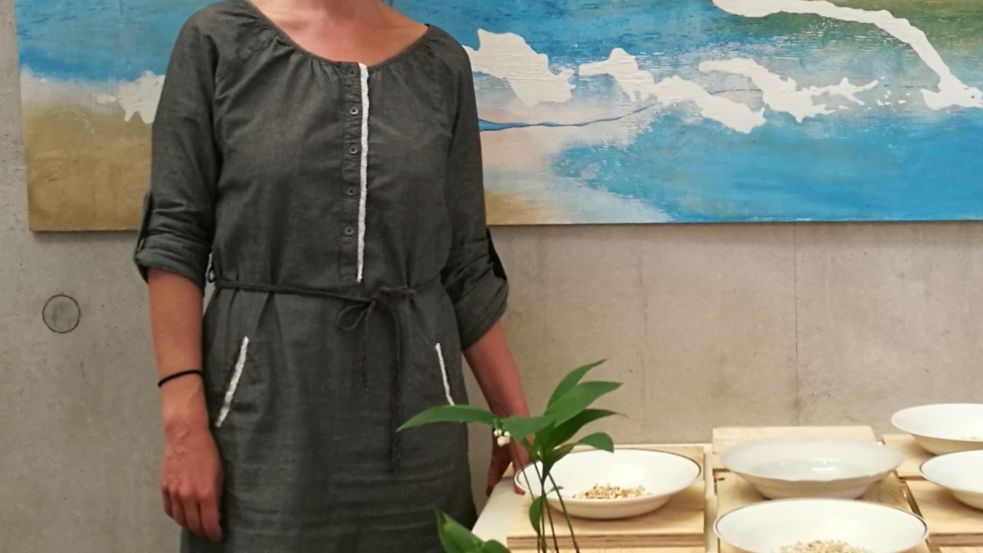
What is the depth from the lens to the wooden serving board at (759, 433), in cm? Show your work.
Opposite edges: (711, 439), (872, 428)
Real span across the line of sight ≈ 22.8 cm
Span in the image = √((872 − 711)² + (439 − 428)²) = 161 px
Focal length ≈ 1550 px
Distance = focal length × real span ÷ span in the image = 1550 × 22.8 ÷ 161 = 219.5 cm
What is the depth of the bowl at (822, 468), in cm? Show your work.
Opposite edges: (723, 461), (899, 461)
Real span across the line of sight ≈ 22.0 cm
Span in the image = 899 − 723 = 176 px
Distance = focal length × real span ÷ span in the image = 1550 × 22.0 ÷ 176 = 193.8 cm
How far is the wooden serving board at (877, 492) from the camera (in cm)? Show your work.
Opposite edges: (713, 494), (908, 490)
Real span across the line of sight ≈ 24.2 cm
Span in the image = √((908 − 713)² + (494 − 490)²) = 195 px
Distance = focal length × real span ÷ span in the image = 1550 × 24.2 ÷ 195 = 192.4 cm
